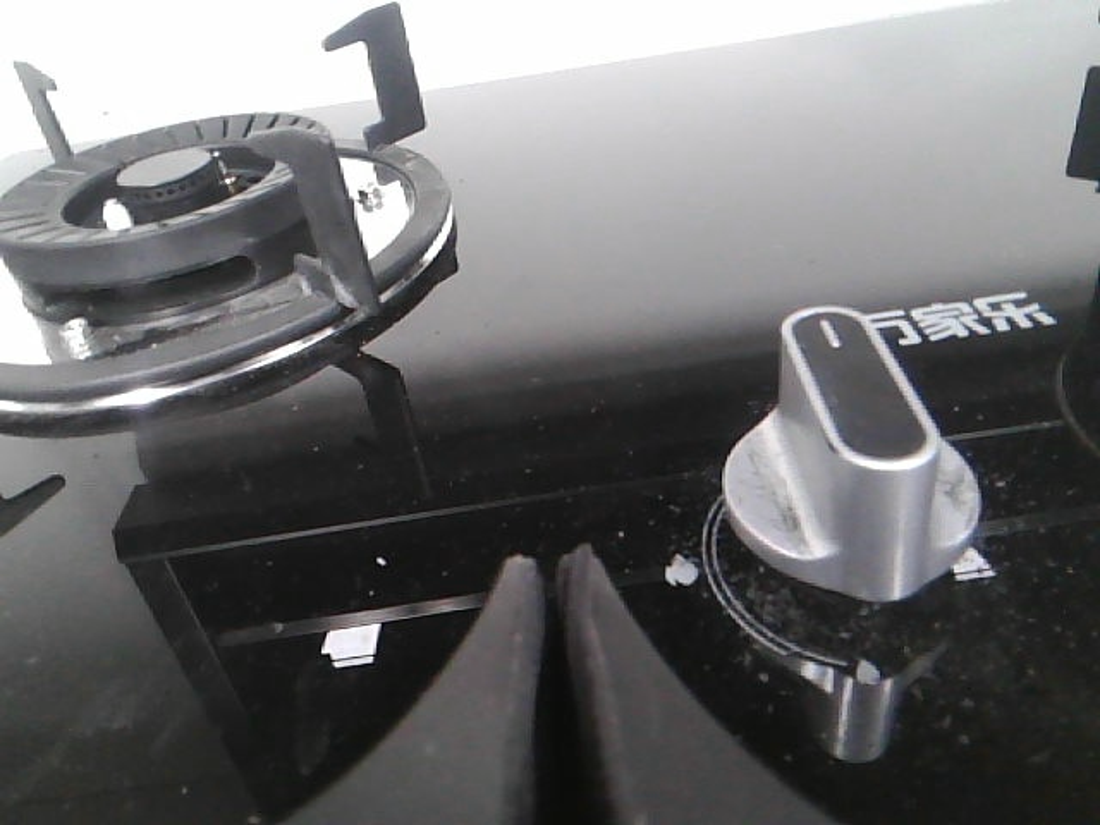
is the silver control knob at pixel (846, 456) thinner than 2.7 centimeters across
No.

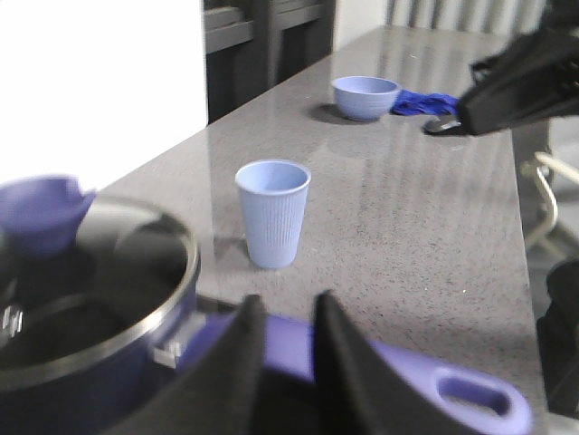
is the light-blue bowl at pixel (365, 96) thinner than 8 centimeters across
No.

